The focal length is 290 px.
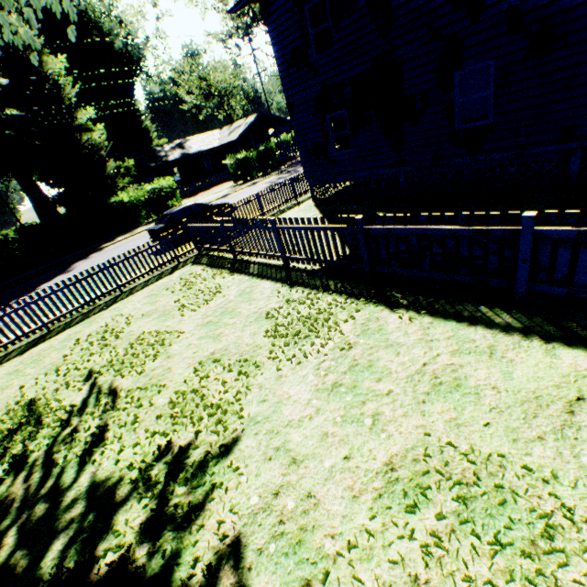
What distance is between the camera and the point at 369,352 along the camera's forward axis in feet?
15.9

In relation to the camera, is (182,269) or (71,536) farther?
(182,269)

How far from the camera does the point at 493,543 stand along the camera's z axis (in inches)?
97.9

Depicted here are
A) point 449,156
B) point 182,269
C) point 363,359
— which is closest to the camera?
point 363,359

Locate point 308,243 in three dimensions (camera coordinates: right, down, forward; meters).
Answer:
(0.40, -1.34, 7.85)

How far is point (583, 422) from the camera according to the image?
10.2 feet

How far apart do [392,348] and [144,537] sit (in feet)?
13.3

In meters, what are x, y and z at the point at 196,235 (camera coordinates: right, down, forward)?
(-4.13, -2.49, 12.52)

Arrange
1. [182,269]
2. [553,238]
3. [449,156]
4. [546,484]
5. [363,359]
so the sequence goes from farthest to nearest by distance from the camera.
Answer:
[182,269], [449,156], [553,238], [363,359], [546,484]

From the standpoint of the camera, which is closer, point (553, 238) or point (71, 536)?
point (71, 536)

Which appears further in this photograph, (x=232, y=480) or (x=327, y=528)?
(x=232, y=480)

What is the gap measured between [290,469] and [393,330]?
281 centimetres

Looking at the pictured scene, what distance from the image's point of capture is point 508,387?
12.0ft

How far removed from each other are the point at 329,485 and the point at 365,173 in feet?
38.9

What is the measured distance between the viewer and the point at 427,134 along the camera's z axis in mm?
10109

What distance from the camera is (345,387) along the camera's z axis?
437cm

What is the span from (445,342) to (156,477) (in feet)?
15.1

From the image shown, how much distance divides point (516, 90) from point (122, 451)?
1241 centimetres

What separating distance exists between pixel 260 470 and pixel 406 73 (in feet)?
38.9

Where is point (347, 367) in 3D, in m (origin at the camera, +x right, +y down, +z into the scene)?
(0.86, 1.18, 4.71)

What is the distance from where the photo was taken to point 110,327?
8.69m

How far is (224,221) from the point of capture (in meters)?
10.3

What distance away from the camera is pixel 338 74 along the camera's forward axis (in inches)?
437
